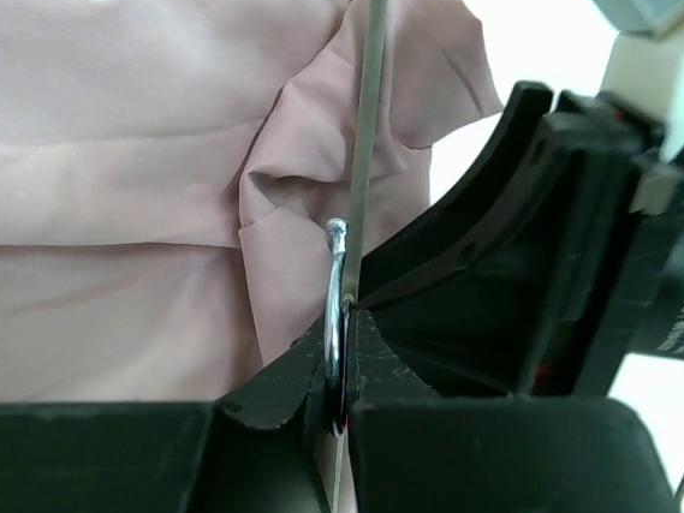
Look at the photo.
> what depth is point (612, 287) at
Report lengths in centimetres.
Roughly 12 centimetres from the viewpoint.
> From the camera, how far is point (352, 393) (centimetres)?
It's 8 centimetres away.
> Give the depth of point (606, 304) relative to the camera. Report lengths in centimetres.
That's 12 centimetres.
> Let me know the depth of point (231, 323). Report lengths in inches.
About 9 inches from the camera.
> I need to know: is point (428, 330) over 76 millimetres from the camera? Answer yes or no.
Yes
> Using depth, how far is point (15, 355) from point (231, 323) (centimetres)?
I'd say 8 centimetres.
